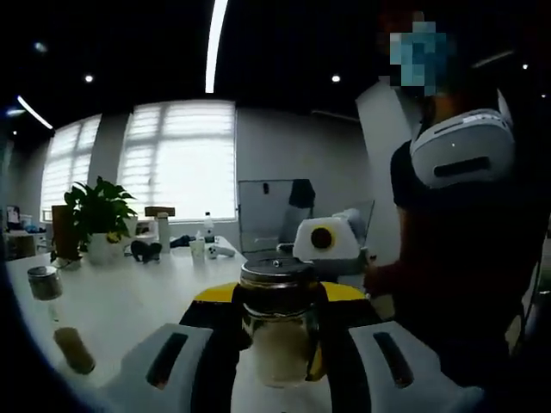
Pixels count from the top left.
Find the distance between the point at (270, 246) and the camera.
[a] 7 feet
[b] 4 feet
a

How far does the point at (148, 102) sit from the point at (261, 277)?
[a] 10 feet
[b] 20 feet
a

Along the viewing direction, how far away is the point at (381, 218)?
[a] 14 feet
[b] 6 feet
b

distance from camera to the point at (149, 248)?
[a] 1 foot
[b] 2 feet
b

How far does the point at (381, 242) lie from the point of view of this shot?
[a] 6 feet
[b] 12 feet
a

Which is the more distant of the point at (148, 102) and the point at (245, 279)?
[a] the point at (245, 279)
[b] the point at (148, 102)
b

